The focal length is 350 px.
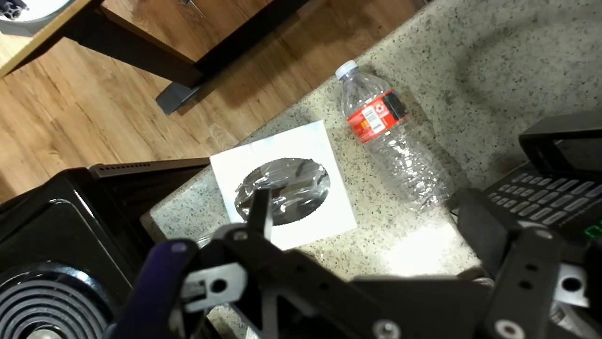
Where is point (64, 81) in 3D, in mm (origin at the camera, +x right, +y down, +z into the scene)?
(-939, -352, 1387)

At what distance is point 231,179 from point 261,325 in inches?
9.98

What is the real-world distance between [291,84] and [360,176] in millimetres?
927

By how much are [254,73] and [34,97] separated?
0.903 metres

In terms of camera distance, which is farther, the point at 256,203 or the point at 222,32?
the point at 222,32

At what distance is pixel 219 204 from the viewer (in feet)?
1.619

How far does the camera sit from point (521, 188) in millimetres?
358

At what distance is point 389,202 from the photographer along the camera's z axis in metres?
0.474

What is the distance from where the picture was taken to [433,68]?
0.453 metres

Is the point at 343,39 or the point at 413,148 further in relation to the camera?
the point at 343,39

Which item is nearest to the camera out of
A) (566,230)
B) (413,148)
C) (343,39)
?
(566,230)

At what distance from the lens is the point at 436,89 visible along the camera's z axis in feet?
1.492

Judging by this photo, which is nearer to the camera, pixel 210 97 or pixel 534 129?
pixel 534 129

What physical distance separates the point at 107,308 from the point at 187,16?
46.27 inches

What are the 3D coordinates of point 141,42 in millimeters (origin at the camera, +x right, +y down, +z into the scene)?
(-378, -301, 825)

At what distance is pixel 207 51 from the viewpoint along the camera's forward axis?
132.5cm

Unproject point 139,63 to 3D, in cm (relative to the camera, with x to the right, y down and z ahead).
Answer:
(-41.2, -27.1, 88.6)

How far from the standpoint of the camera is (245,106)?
1.346m

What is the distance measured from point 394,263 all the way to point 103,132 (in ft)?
4.352

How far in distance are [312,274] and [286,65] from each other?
1.303m

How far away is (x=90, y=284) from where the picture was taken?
445 mm

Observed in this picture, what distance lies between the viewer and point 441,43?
450 mm

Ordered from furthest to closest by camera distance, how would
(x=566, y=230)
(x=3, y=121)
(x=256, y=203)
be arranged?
1. (x=3, y=121)
2. (x=566, y=230)
3. (x=256, y=203)
